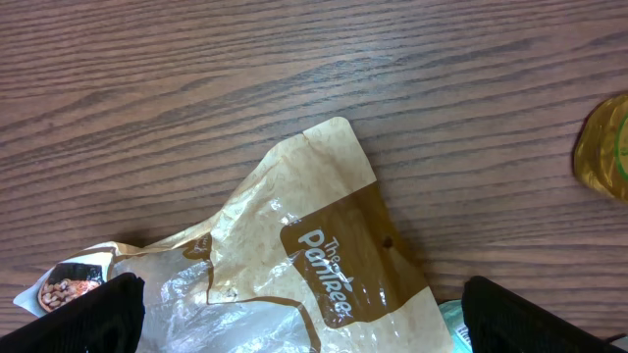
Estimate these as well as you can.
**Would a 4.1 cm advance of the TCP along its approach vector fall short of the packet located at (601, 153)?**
Yes

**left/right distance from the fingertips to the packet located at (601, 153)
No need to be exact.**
Just about 0.15 m to the right.

